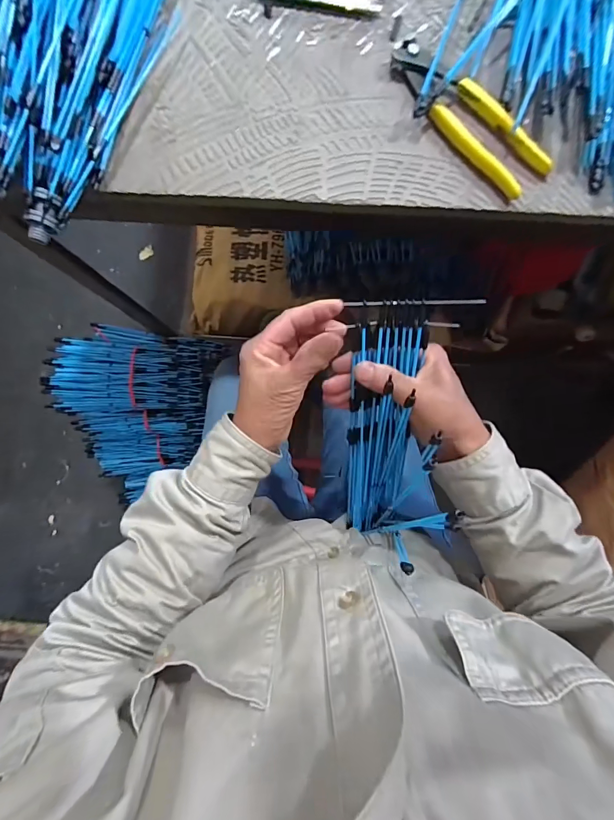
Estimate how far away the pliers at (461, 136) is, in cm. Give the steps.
Edge pixels: (404, 40), (543, 178)
Physical size across the line of sight ≈ 16.5 cm
Size in the image = √((543 - 404)² + (178 - 40)²) = 196 px
Focal length ≈ 370 px
Distance = focal length × physical size / size in the image = 370 × 16.5 / 196 = 31.1 cm
